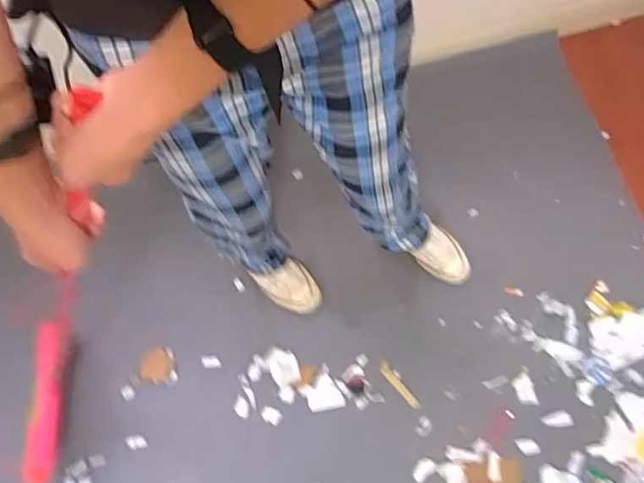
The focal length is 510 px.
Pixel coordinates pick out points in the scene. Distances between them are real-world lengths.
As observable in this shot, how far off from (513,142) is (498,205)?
7.61 inches

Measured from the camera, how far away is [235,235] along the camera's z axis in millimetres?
893

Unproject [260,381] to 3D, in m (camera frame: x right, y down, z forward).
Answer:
(-0.137, 0.327, 1.236)

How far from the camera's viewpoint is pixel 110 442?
1.26 meters

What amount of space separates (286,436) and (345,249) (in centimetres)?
47.0

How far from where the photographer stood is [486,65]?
4.690 feet

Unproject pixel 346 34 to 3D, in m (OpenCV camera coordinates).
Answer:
(0.027, -0.222, 0.543)

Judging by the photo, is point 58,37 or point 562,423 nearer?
point 58,37

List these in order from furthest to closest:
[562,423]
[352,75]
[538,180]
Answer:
[538,180] > [562,423] > [352,75]

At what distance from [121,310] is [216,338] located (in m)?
0.24

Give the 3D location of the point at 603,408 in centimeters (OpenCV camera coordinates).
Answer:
(66.3, 39.2, 114.6)

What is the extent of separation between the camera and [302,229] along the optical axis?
53.75 inches

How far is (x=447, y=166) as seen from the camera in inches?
54.15

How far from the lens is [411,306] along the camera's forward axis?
1269 mm

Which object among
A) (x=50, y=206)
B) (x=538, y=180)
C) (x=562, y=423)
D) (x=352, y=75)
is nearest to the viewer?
(x=50, y=206)

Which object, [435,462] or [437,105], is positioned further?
[437,105]

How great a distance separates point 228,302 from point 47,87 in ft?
2.95

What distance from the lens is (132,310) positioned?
52.22 inches

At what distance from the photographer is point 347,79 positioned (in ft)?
1.97

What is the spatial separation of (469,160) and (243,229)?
78.3cm

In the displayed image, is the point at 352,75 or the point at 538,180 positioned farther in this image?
the point at 538,180

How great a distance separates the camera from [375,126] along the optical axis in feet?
2.16

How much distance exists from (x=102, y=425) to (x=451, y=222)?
0.98m
